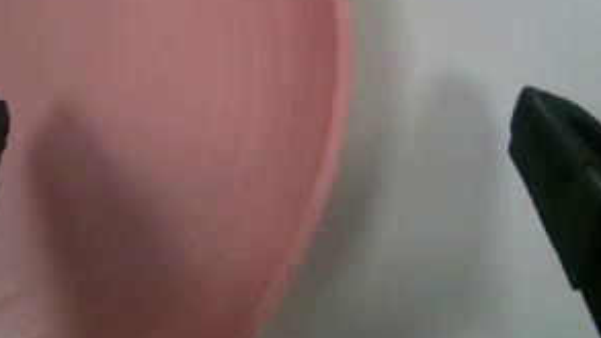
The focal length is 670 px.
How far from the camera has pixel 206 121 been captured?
13.5 centimetres

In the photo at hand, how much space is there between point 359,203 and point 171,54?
4.9 centimetres

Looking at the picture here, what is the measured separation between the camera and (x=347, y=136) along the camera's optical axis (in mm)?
137

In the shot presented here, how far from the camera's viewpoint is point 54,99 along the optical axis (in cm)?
13.4

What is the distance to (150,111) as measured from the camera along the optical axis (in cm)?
13.4

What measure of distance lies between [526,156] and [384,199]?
28mm

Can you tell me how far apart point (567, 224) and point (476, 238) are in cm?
3.0

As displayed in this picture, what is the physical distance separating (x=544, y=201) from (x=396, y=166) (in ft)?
0.101

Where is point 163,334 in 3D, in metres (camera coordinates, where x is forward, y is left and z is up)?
(0.129, 0.027, -0.032)

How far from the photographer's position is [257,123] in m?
0.134

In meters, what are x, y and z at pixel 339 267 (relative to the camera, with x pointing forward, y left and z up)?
(0.135, -0.007, -0.019)

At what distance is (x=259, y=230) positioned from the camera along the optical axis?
0.130 m

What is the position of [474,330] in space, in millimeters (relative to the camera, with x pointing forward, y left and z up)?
(135, -32, -31)

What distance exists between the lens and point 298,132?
130 millimetres

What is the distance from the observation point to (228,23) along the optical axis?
13.6cm

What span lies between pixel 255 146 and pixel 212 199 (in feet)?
0.045

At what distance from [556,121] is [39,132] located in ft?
0.316

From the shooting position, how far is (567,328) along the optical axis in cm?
13.6
